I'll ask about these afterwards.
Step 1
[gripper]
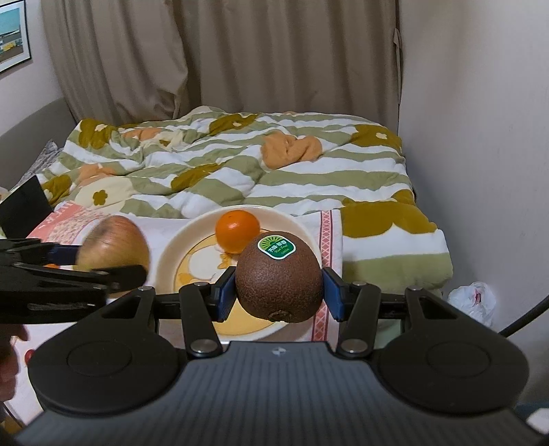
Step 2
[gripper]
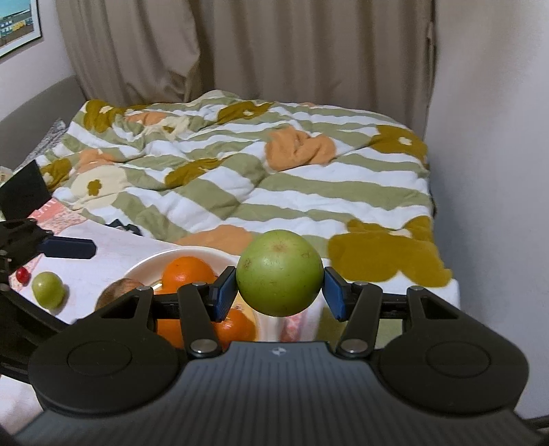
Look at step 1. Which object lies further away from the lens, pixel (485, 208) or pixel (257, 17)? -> pixel (257, 17)
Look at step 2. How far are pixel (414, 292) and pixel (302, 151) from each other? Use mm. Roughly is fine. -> Straight line: 726 mm.
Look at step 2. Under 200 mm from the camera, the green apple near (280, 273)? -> yes
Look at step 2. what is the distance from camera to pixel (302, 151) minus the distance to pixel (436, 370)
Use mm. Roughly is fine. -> 735 mm more distance.
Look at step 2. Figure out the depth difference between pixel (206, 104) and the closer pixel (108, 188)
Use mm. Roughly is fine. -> Roughly 390 mm.
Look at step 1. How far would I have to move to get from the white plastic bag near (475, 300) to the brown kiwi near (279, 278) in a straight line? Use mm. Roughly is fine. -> I get 636 mm.
